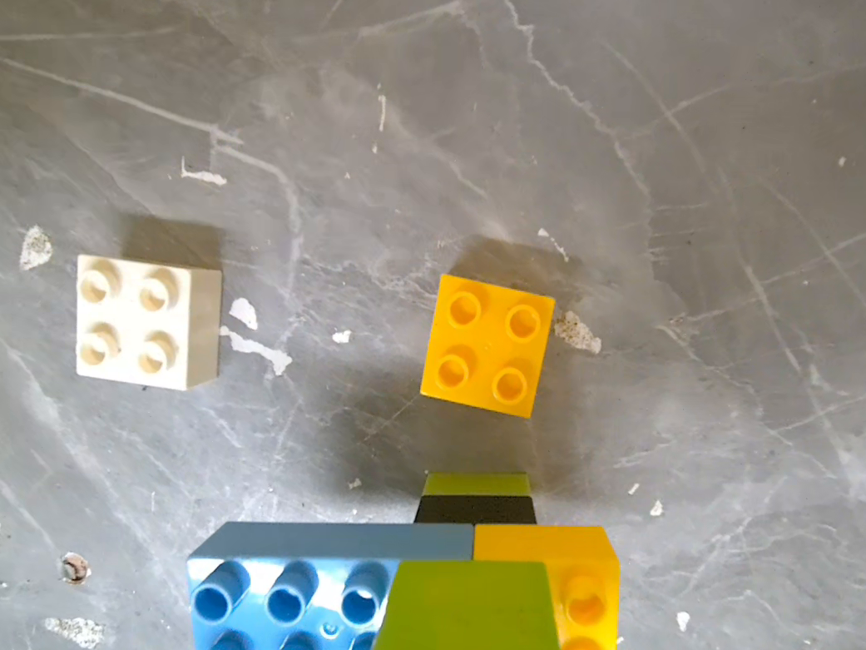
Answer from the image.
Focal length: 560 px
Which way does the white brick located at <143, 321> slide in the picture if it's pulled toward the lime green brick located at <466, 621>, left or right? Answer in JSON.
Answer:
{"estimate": "right"}
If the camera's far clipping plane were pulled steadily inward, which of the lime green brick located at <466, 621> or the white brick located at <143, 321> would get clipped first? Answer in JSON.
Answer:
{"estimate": "the white brick"}
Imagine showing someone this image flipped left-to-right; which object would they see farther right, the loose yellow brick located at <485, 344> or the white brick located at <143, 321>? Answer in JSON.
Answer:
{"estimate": "the white brick"}
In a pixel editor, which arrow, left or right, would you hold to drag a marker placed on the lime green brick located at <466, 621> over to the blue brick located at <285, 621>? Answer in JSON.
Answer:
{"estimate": "left"}
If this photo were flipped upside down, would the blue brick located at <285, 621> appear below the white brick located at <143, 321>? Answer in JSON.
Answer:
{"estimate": "no"}
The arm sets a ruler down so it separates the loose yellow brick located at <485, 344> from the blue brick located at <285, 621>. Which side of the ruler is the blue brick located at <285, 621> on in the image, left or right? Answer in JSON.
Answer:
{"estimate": "left"}
